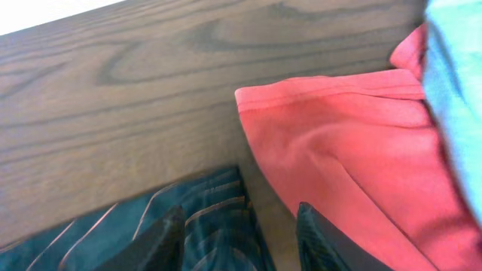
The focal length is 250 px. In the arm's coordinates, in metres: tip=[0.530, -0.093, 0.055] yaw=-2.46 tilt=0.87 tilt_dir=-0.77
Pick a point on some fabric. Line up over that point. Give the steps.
Fabric: pixel (343, 136)
Where the gripper would land: (252, 232)
Gap right in the image ≈ 0.061 m
Gap up in the image ≈ 0.058 m
Image right, in the arm's axes = (cos(yaw), sin(yaw)) = (cos(-2.46), sin(-2.46)) = (-0.777, -0.630)
Image up, in the arm's axes = (-sin(yaw), cos(yaw)) = (0.630, -0.777)
Move = gap right × image right + gap up × image up = 0.061 × (-0.777, -0.630) + 0.058 × (0.630, -0.777) = (-0.011, -0.083) m
Target = tip + move = (0.530, -0.093) + (-0.011, -0.083) = (0.519, -0.176) m
Length of the move = √((-0.011)² + (-0.083)²) = 0.084 m
Lined up before the move (within 0.02 m)? 0.084 ≥ 0.02, so no
